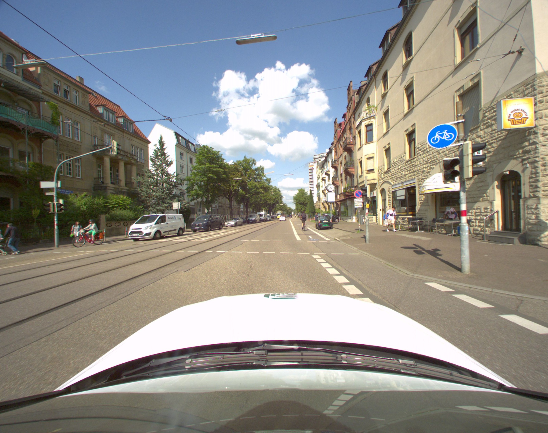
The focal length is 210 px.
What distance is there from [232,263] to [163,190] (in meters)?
24.6

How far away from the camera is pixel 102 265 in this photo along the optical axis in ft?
22.0

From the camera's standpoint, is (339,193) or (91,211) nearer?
(91,211)

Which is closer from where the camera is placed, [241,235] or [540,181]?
[540,181]

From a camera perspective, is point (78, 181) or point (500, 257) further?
point (78, 181)

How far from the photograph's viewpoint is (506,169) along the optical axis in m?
8.18

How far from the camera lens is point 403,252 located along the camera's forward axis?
750 cm

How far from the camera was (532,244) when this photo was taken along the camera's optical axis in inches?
276

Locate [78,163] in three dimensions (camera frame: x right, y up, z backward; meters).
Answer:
(-21.94, 5.64, -22.62)

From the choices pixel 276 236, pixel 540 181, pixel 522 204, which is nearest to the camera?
pixel 540 181

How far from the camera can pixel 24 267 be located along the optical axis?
693cm

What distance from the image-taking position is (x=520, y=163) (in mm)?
7641

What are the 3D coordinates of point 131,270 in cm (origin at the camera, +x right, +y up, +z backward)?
(-423, -159, -592)

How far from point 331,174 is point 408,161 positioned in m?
33.9

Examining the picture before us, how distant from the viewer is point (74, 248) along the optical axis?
1240 centimetres

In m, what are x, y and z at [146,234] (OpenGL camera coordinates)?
(-9.39, -1.36, -14.61)

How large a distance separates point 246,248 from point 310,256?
133 inches

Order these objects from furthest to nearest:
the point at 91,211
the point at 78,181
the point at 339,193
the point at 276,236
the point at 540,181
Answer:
the point at 339,193 → the point at 78,181 → the point at 91,211 → the point at 276,236 → the point at 540,181

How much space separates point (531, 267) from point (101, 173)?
3494 cm

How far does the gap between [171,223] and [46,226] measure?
9775 millimetres

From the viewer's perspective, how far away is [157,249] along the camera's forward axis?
987cm

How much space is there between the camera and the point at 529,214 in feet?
24.1

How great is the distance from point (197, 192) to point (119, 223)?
456 inches
